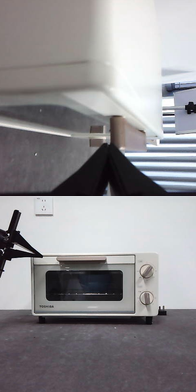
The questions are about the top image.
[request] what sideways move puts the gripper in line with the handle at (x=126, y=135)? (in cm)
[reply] 1.4cm to the right
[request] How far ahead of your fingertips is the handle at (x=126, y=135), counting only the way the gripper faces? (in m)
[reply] 0.052m
